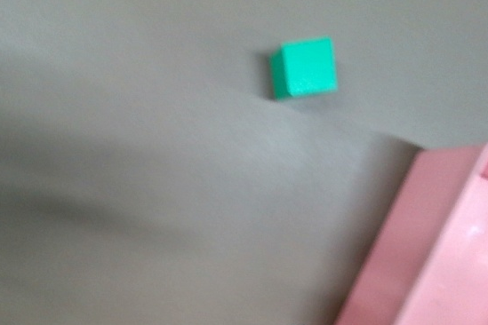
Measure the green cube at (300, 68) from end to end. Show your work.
Real span ≈ 6.4 cm
Edge pixels: (272, 72), (335, 64)
Apparent span = √((335 - 272)² + (72 - 64)²) = 64 px
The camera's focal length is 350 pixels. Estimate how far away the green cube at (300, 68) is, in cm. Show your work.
Distance from the camera = focal length · real span / apparent span = 350 · 6.4 / 64 = 35.0 cm
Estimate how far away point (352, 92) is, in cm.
38.9
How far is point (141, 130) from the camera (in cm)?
37.4
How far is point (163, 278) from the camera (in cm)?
40.9
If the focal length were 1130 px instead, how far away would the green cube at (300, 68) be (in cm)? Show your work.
Distance from the camera = focal length · real span / apparent span = 1130 · 6.4 / 64 = 113.0 cm
